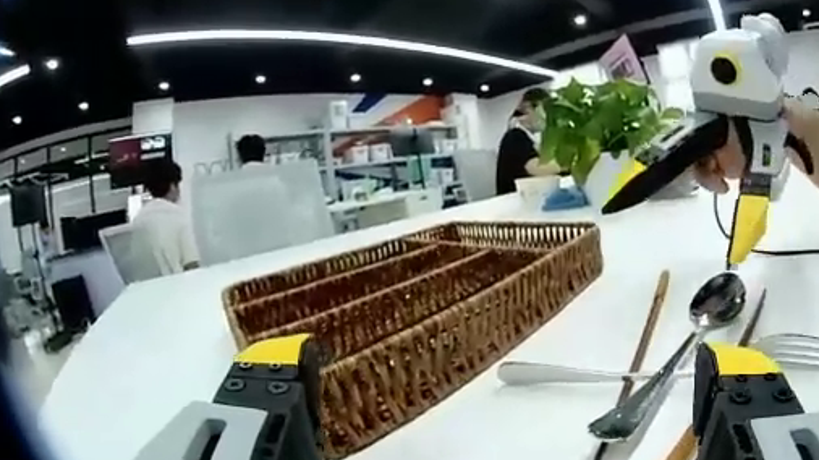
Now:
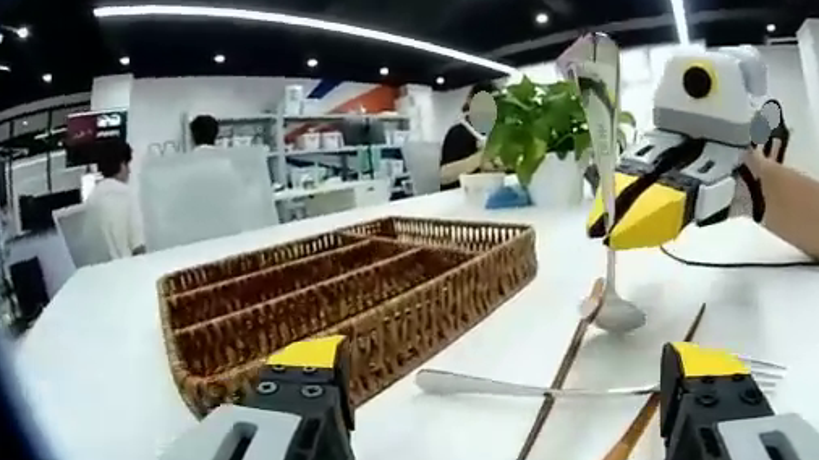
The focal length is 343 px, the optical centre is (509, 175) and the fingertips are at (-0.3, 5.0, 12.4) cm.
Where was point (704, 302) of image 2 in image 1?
[766, 287]
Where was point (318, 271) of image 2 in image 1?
[386, 276]
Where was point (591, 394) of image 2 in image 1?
[668, 375]
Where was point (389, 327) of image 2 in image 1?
[470, 324]
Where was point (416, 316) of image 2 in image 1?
[495, 312]
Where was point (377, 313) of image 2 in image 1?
[455, 312]
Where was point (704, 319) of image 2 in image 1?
[766, 304]
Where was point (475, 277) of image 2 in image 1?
[547, 274]
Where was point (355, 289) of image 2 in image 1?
[427, 290]
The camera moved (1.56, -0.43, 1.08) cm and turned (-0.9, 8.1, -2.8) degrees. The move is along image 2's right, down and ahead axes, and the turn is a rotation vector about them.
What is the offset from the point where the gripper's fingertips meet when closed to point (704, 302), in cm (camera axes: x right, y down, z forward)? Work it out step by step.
Match in image 1: (766, 287)
Lens distortion: too large to triangulate
Depth ≈ 23.6 cm
Right of the camera ≈ 16.1 cm
Down from the camera ≈ 10.5 cm
Offset = (right, down, depth) - fingertips = (16.1, 10.5, 23.6) - (-0.3, 5.0, 12.4) = (16.4, 5.5, 11.2) cm
Between the fingers? no
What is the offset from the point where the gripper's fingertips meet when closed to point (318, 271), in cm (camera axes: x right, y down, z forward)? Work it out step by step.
Match in image 1: (386, 276)
Lens distortion: too large to triangulate
Depth ≈ 29.7 cm
Right of the camera ≈ -19.4 cm
Down from the camera ≈ 9.7 cm
Offset = (right, down, depth) - fingertips = (-19.4, 9.7, 29.7) - (-0.3, 5.0, 12.4) = (-19.1, 4.7, 17.3) cm
Between the fingers? no
